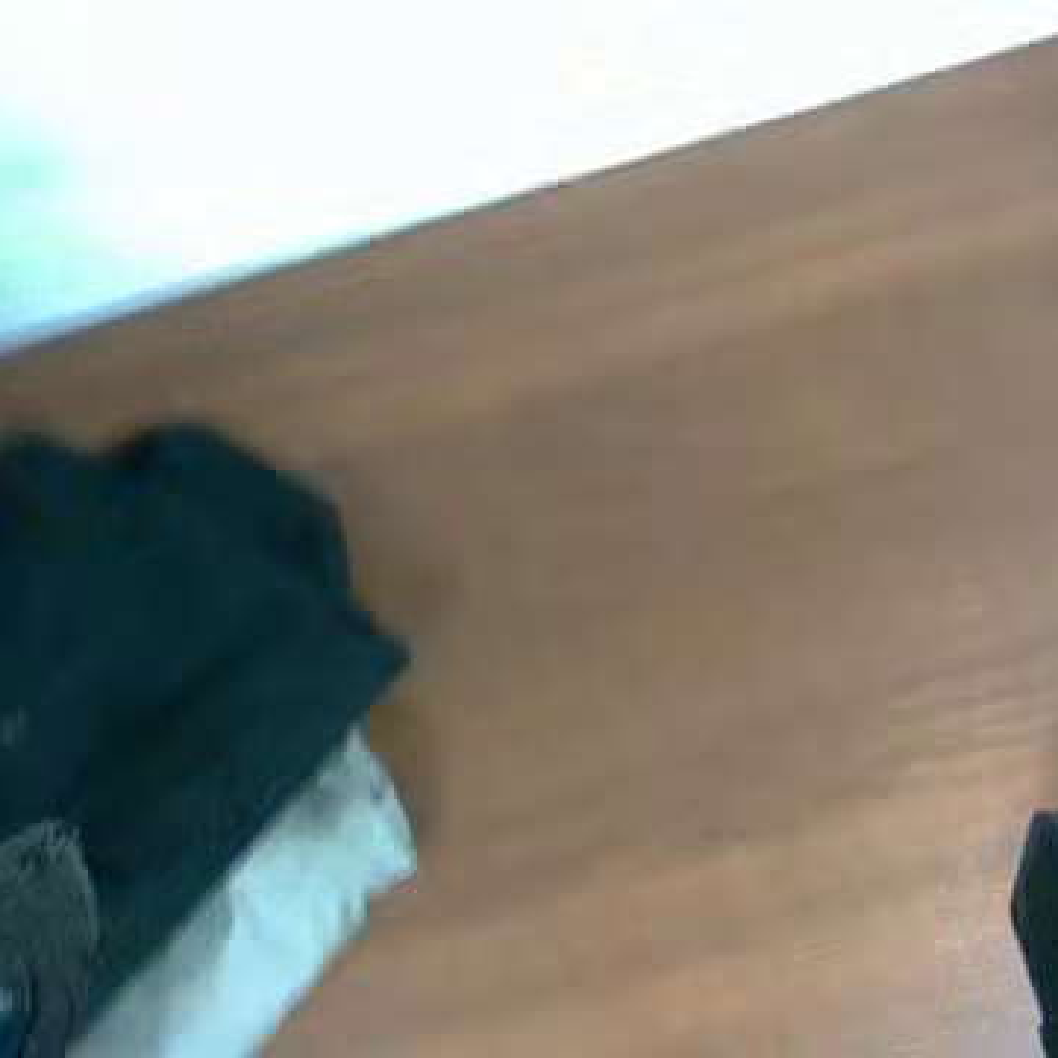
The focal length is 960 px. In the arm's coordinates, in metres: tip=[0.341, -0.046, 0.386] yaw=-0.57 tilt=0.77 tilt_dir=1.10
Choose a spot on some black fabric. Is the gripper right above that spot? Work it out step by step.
Black fabric: pixel (124, 662)
Spot straight below the gripper: (635, 841)
Error right in the picture ≈ -0.248 m
Error up in the picture ≈ 0.081 m
Picture right, in the arm's axes = (cos(yaw), sin(yaw)) = (cos(-0.57), sin(-0.57)) = (0.842, -0.540)
Picture up, in the arm's axes = (-sin(yaw), cos(yaw)) = (0.540, 0.842)
Move = error right * picture right + error up * picture up = -0.248 * (0.842, -0.540) + 0.081 * (0.540, 0.842) = (-0.165, 0.202) m
New position = tip + move = (0.341, -0.046) + (-0.165, 0.202) = (0.176, 0.156) m
Length of the move = sqrt((-0.165)^2 + 0.202^2) = 0.261 m
Lined up (within 0.02 m)? 0.261 >= 0.02, so no
